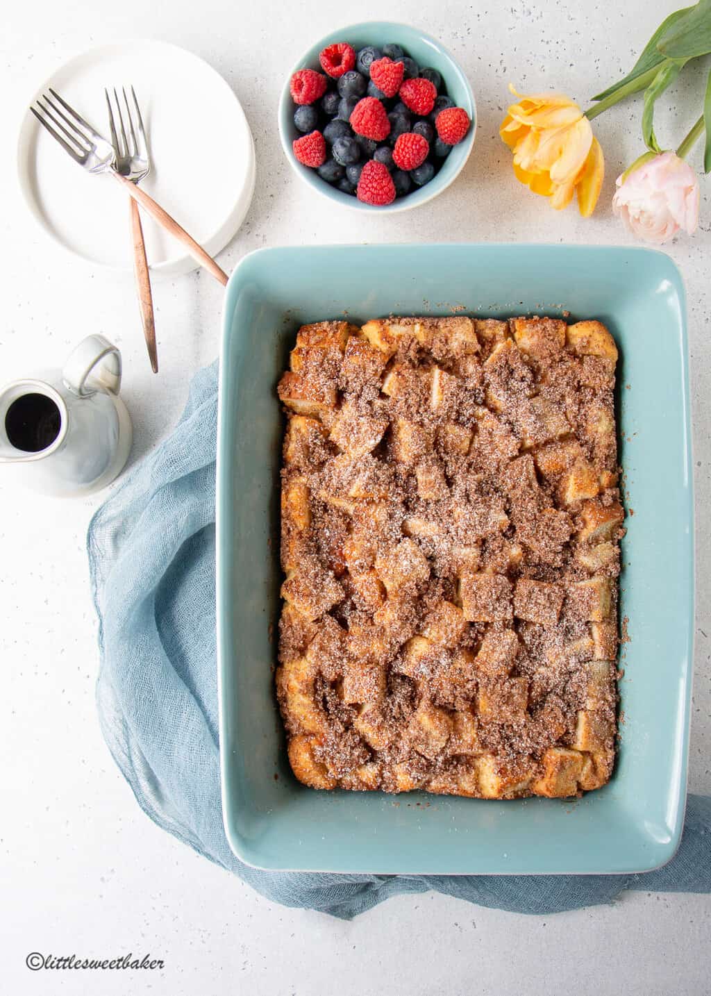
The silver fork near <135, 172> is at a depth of 70 cm.
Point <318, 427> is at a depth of 62 cm.
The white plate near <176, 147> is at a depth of 70 cm.
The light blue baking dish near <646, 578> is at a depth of 61 cm.
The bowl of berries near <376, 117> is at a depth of 64 cm.
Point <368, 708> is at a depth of 60 cm.
